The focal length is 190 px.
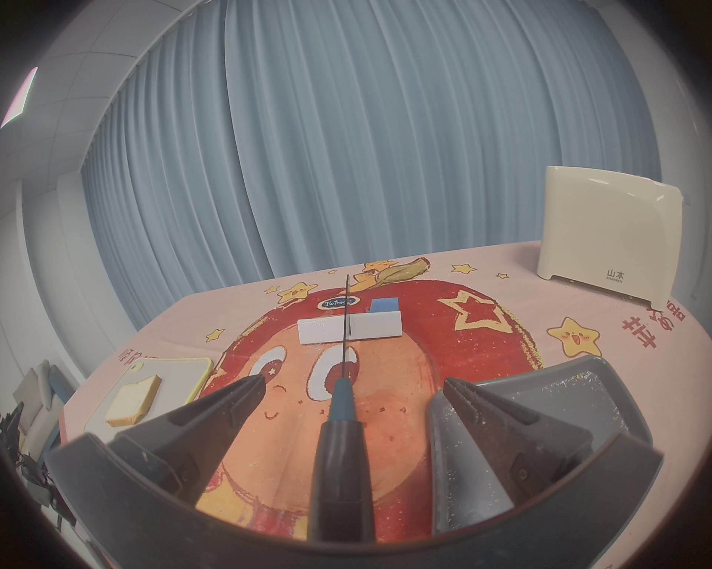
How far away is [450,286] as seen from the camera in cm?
25.8

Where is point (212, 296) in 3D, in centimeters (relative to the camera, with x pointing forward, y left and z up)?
(46.2, 40.2, -3.3)

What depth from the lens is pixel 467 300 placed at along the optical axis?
0.22m

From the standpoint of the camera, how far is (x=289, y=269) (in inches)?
39.40

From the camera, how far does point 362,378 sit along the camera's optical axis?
0.16 metres

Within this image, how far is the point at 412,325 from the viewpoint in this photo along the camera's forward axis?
0.21 metres

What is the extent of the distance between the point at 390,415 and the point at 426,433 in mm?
29

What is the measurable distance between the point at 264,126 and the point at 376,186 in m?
0.62

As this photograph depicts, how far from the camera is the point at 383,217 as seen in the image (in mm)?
830

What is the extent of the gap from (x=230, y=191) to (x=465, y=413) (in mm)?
1161

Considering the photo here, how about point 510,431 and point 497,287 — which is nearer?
point 510,431

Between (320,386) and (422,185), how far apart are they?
83.3cm

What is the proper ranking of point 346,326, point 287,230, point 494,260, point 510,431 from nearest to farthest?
point 510,431, point 346,326, point 494,260, point 287,230

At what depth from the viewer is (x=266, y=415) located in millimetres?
135

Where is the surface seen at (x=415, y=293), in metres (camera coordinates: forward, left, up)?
(0.263, -0.083, -0.013)

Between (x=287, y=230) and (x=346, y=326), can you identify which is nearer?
(x=346, y=326)

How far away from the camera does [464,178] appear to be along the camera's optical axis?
27.35 inches

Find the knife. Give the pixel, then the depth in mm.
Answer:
(342, 444), 60 mm
